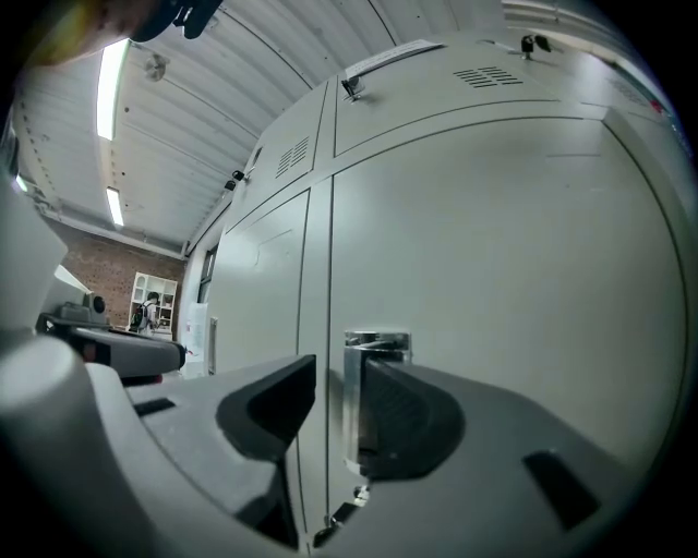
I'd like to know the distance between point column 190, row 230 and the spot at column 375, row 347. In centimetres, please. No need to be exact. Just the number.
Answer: 408
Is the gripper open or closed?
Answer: The gripper is open, with a gap between its two fingers.
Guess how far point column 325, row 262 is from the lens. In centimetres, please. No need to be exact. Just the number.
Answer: 13
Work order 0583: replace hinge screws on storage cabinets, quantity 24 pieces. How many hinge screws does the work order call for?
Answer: The work order calls for 24 pieces.
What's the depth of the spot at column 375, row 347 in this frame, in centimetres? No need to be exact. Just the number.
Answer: 10
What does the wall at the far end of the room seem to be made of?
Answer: The far wall seems to be made of brick.
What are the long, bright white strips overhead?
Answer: They are ceiling lights.
